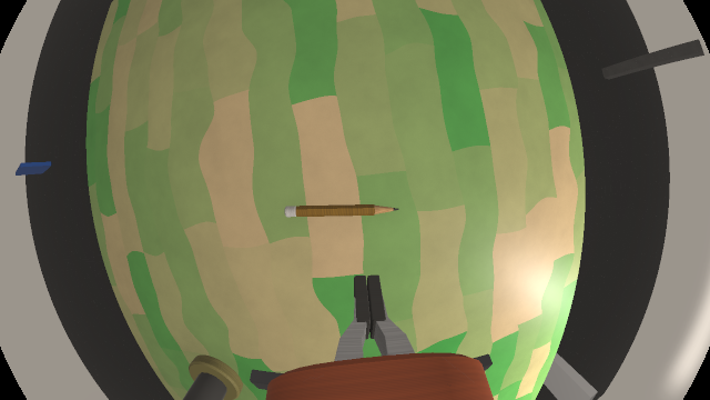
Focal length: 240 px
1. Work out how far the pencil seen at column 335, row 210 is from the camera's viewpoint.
8.9 in
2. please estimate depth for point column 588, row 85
39.4 in
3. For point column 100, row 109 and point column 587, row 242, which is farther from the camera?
Point column 587, row 242
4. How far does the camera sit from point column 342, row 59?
8.6 in
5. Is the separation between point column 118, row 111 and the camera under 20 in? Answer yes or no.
Yes
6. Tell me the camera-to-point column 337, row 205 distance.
9.3 in
